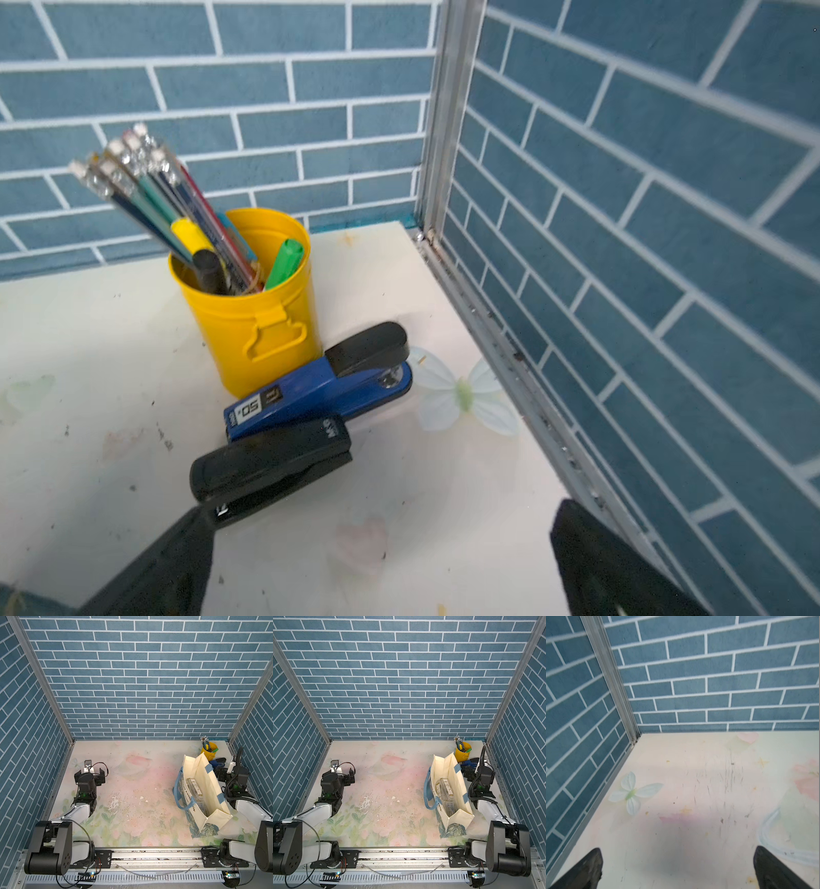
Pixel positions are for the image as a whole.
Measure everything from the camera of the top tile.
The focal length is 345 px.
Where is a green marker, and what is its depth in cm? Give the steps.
Position in the image: (284, 261)
Endpoints: (279, 284), (296, 241)
Apparent span = √((296 − 279)² + (284 − 241)²) = 46 px
True span ≈ 2.8 cm
Depth = focal length × true span / apparent span = 345 × 2.8 / 46 = 21.0 cm
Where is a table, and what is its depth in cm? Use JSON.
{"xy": [9, 373], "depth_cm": 30.3}
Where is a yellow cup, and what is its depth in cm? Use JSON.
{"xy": [259, 325], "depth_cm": 21.8}
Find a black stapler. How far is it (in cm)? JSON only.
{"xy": [271, 460], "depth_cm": 21.6}
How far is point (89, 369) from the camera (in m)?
0.308
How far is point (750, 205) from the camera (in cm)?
17.7
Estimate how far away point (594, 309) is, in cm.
28.1
